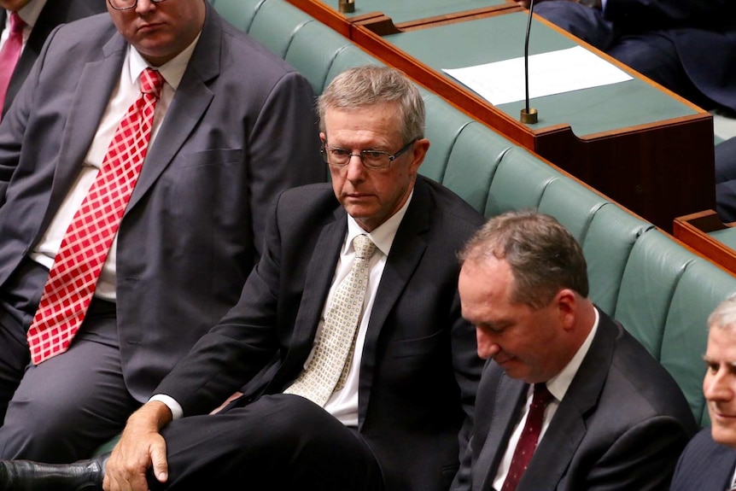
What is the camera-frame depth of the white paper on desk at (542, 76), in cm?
1229.6
